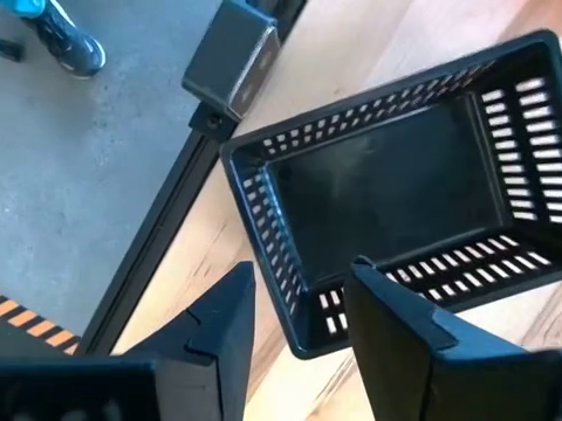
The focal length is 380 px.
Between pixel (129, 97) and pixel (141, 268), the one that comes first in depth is pixel (141, 268).
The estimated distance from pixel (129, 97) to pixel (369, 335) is 89 centimetres.
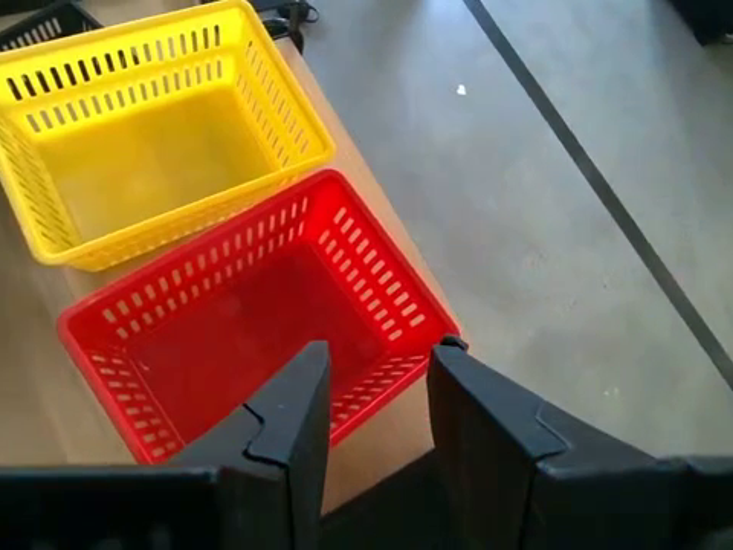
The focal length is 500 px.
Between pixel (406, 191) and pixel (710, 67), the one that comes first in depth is pixel (406, 191).
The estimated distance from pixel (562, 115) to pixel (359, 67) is 76 centimetres.
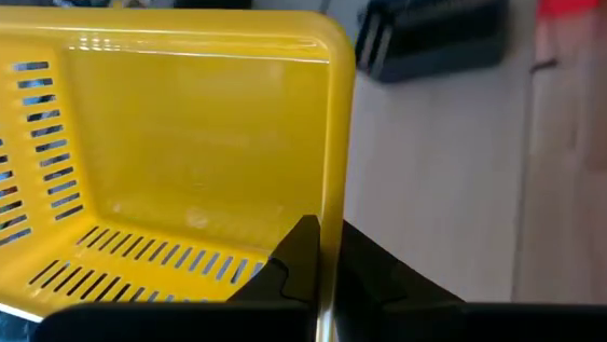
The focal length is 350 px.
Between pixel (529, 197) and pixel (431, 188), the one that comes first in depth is pixel (529, 197).
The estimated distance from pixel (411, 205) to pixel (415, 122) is 14 centimetres.
